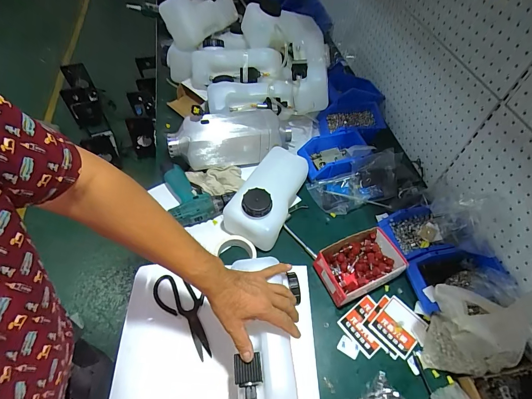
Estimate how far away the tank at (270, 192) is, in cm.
75.5
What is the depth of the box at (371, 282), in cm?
69.1
